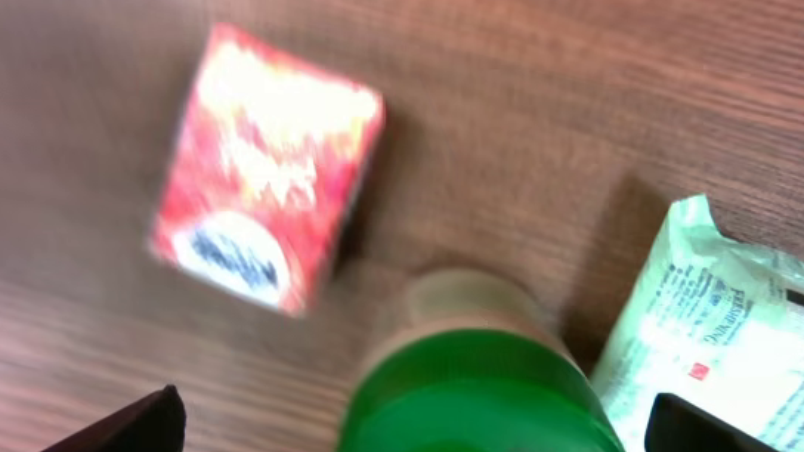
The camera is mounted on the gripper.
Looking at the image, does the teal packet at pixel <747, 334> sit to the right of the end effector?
yep
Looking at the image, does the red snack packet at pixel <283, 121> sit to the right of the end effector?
nope
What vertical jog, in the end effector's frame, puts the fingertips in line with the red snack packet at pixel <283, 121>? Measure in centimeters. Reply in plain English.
The up/down move of the end effector in its own frame that lines it up with the red snack packet at pixel <283, 121> is 4.4 centimeters up.
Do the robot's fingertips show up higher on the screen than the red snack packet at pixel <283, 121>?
Nope.
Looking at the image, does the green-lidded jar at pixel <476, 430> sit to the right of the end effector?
yep
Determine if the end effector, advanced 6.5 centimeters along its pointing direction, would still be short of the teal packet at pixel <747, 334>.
nope
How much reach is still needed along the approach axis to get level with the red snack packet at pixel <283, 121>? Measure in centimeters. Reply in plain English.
Along where the gripper points, the separation between its tips and the red snack packet at pixel <283, 121> is 6.9 centimeters.
